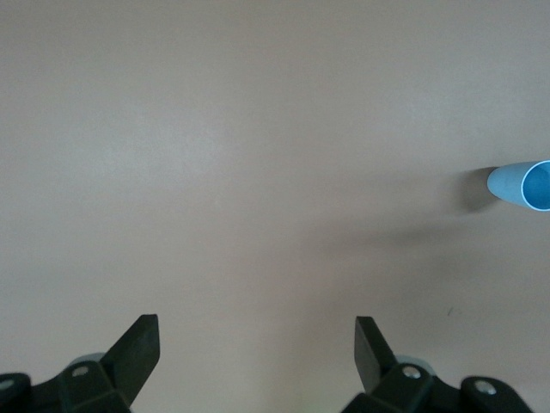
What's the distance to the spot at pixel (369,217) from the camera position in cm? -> 61.5
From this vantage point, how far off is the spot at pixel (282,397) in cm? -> 66.8
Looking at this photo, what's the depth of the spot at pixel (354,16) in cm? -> 56.2
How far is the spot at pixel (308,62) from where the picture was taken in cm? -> 57.2
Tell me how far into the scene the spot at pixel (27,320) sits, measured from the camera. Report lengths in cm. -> 63.7
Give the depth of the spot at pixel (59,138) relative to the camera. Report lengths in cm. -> 58.7
